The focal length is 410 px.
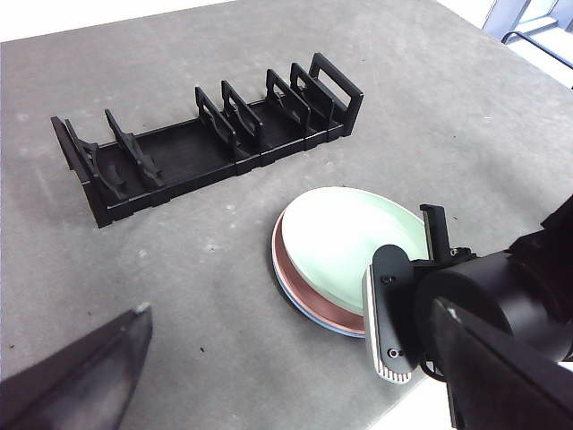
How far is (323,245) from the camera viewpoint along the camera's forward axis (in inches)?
19.35

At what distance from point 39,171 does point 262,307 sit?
1.116 feet

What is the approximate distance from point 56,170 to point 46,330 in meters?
0.221

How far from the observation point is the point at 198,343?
422 millimetres

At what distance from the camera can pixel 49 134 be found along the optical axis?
567mm

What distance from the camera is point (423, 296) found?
0.803ft

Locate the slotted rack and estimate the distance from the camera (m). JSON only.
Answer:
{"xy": [205, 144], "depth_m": 0.593}

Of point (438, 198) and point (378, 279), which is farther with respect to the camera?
point (438, 198)

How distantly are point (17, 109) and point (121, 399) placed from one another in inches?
24.80

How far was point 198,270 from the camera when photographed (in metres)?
0.474

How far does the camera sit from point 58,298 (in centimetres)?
42.9

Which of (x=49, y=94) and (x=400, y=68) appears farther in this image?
(x=400, y=68)

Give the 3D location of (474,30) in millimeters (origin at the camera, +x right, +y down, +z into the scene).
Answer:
(431, -438, 971)

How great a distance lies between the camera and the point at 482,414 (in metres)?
0.096

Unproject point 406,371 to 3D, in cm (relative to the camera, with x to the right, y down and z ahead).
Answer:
(6.9, 9.5, 24.8)

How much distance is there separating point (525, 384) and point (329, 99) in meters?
0.570

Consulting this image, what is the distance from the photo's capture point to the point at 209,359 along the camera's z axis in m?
0.414
